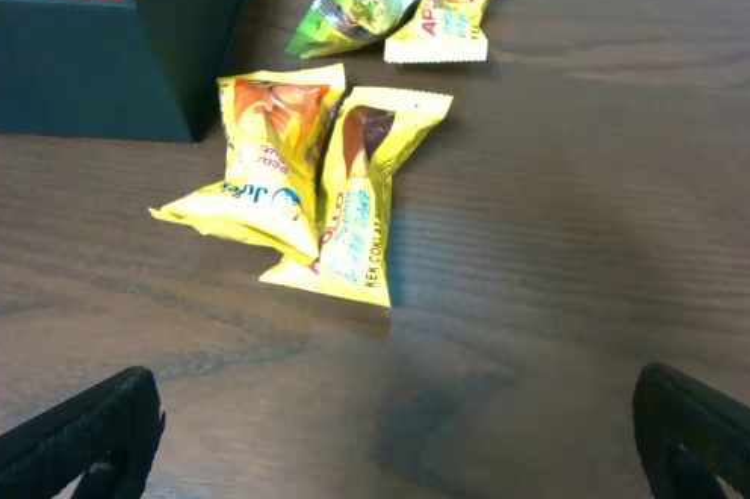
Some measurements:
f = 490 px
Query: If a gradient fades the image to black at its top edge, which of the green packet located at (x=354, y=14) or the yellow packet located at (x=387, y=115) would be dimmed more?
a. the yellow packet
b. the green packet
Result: b
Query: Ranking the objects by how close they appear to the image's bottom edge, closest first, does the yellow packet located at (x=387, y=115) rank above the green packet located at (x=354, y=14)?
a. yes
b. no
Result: a
